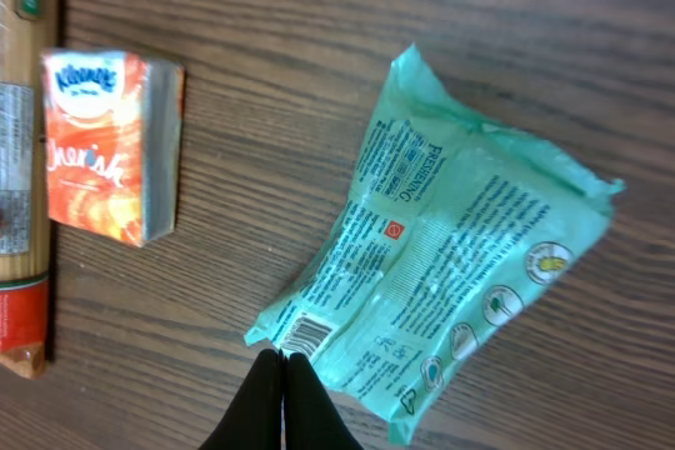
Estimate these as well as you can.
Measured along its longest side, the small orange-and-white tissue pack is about 7.2 cm.
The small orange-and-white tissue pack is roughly 5.1 cm across.
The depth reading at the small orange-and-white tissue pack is 15.1 cm.
